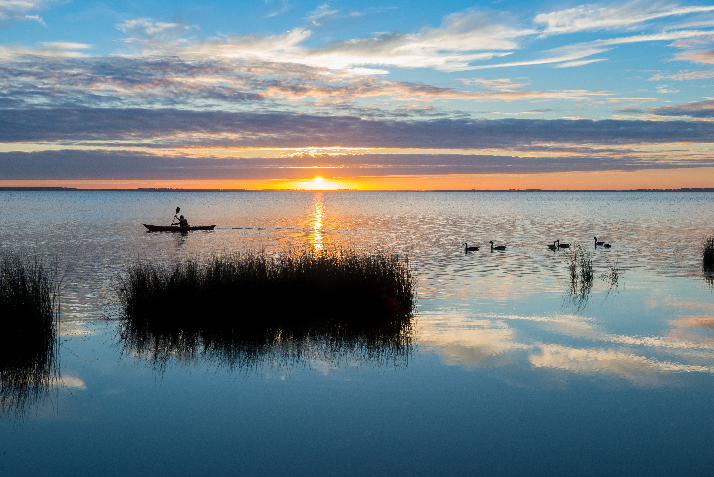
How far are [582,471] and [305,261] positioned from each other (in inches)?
326

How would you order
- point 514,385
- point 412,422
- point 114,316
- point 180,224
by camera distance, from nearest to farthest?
1. point 412,422
2. point 514,385
3. point 114,316
4. point 180,224

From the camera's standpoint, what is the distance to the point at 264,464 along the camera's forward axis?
5184mm

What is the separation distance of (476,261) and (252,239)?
17363mm

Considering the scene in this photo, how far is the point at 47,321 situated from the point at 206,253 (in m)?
15.0

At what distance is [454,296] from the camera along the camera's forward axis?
1461 centimetres

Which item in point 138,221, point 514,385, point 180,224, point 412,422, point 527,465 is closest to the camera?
point 527,465

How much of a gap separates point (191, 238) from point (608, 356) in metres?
31.3

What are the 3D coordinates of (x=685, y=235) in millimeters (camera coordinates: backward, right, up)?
(-36625, 23353, 240)

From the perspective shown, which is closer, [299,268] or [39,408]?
[39,408]

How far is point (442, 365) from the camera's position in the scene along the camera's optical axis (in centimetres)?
816

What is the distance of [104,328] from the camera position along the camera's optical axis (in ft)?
34.6

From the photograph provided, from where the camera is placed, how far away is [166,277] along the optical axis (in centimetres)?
1156

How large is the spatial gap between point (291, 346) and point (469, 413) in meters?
3.78

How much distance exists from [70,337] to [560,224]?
4944 cm

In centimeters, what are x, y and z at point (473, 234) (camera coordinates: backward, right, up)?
(-3969, 896, 29)

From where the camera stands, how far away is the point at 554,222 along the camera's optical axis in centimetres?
5641

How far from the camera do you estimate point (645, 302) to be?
13266 mm

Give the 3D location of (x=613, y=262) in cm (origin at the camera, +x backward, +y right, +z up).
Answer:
(-2247, 1118, -106)

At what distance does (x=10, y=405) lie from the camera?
650 centimetres

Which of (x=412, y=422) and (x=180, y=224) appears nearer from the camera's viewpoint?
(x=412, y=422)

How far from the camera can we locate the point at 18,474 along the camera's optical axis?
4988 millimetres

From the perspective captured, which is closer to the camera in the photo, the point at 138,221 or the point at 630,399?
the point at 630,399
